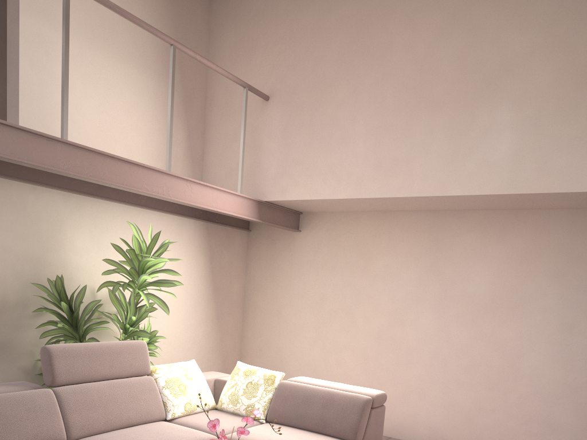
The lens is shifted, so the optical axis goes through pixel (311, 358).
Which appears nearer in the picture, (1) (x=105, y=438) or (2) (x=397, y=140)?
(1) (x=105, y=438)

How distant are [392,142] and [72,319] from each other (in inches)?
115

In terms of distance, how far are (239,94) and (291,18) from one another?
82 centimetres

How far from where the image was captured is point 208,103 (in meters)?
5.33

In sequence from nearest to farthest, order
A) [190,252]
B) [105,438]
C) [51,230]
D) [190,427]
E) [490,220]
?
[105,438]
[190,427]
[51,230]
[490,220]
[190,252]

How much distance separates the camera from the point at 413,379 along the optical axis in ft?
16.7

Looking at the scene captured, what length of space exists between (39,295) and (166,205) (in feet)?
5.01

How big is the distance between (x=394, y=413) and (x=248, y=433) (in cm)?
316

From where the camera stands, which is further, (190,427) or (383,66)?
(383,66)

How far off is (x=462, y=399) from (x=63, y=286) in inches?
138

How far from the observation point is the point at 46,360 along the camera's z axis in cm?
321

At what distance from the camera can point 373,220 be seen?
17.0ft

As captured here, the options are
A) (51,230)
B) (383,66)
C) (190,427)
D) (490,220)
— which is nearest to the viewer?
(190,427)

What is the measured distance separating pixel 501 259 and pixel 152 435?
327 centimetres

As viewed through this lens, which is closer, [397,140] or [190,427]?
[190,427]

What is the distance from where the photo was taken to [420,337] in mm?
5027

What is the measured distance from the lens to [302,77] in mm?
4731

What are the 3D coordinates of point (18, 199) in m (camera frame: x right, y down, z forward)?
(-2.14, -1.16, 3.80)

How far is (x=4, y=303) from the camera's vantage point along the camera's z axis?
12.5 feet

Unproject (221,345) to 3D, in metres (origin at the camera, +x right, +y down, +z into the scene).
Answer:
(-1.02, -0.15, 5.91)

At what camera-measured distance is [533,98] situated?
3.74 meters

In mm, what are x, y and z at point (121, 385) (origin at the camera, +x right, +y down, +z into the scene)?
(-1307, 187, 3576)

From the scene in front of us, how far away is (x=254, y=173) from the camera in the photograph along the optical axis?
509 cm
